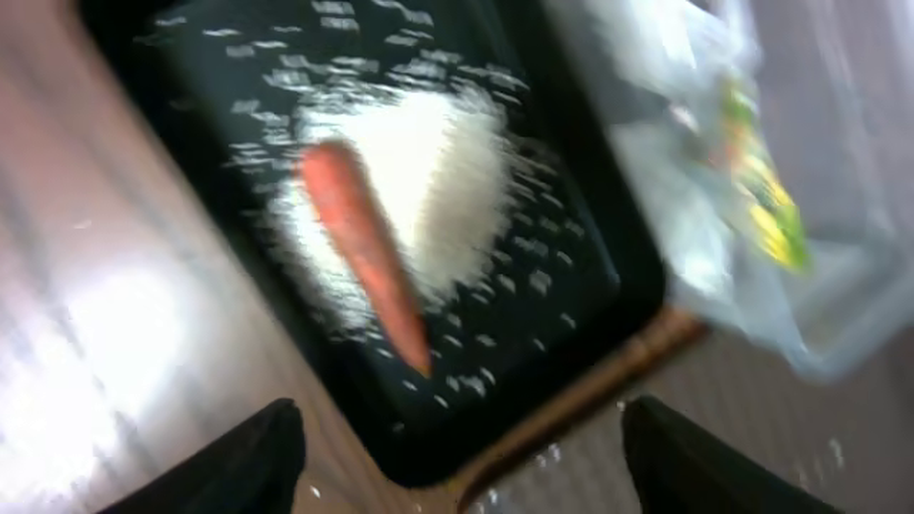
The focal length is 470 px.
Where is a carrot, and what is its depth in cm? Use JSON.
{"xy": [363, 250], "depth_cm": 22.8}
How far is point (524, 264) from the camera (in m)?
0.28
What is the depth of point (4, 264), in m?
0.21
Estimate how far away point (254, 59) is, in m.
0.23
